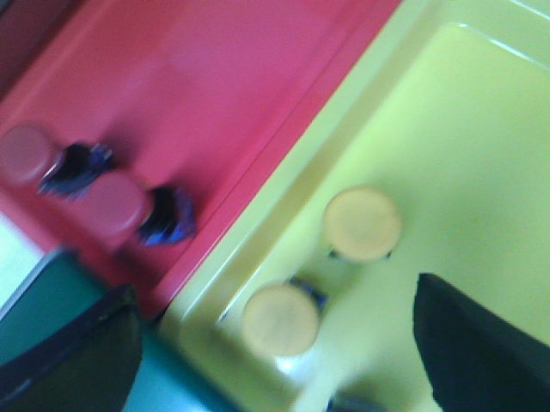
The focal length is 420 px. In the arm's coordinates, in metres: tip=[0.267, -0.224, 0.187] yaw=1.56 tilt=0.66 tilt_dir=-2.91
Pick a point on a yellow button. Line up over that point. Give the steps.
Yellow button: at (362, 221)
Spot straight below the gripper: (319, 313)
Error right in the picture ≈ 0.025 m
Error up in the picture ≈ 0.043 m
Picture right, in the arm's axes = (cos(yaw), sin(yaw)) = (cos(1.56), sin(1.56)) = (0.011, 1.000)
Picture up, in the arm's axes = (-sin(yaw), cos(yaw)) = (-1.000, 0.011)
Move = error right · picture right + error up · picture up = 0.025 · (0.011, 1.000) + 0.043 · (-1.000, 0.011) = (-0.043, 0.025) m
New position = tip + move = (0.267, -0.224) + (-0.043, 0.025) = (0.224, -0.199) m
Length of the move = √((-0.043)² + 0.025²) = 0.050 m
Lined up before moving (within 0.02 m)? 0.050 ≥ 0.02, so no
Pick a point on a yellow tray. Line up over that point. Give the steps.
Yellow tray: at (436, 122)
Spot straight below the gripper: (319, 313)
Error right in the picture ≈ 0.079 m
Error up in the picture ≈ 0.123 m
Picture right, in the arm's axes = (cos(yaw), sin(yaw)) = (cos(1.56), sin(1.56)) = (0.011, 1.000)
Picture up, in the arm's axes = (-sin(yaw), cos(yaw)) = (-1.000, 0.011)
Move = error right · picture right + error up · picture up = 0.079 · (0.011, 1.000) + 0.123 · (-1.000, 0.011) = (-0.122, 0.080) m
New position = tip + move = (0.267, -0.224) + (-0.122, 0.080) = (0.145, -0.144) m
Length of the move = √((-0.122)² + 0.080²) = 0.146 m
Lined up before moving (within 0.02 m)? 0.146 ≥ 0.02, so no
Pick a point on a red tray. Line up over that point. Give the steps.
Red tray: at (201, 90)
Spot straight below the gripper: (319, 313)
Error right in the picture ≈ -0.087 m
Error up in the picture ≈ 0.166 m
Picture right, in the arm's axes = (cos(yaw), sin(yaw)) = (cos(1.56), sin(1.56)) = (0.011, 1.000)
Picture up, in the arm's axes = (-sin(yaw), cos(yaw)) = (-1.000, 0.011)
Move = error right · picture right + error up · picture up = -0.087 · (0.011, 1.000) + 0.166 · (-1.000, 0.011) = (-0.167, -0.085) m
New position = tip + move = (0.267, -0.224) + (-0.167, -0.085) = (0.100, -0.309) m
Length of the move = √((-0.167)² + (-0.085)²) = 0.187 m
Lined up before moving (within 0.02 m)? 0.187 ≥ 0.02, so no
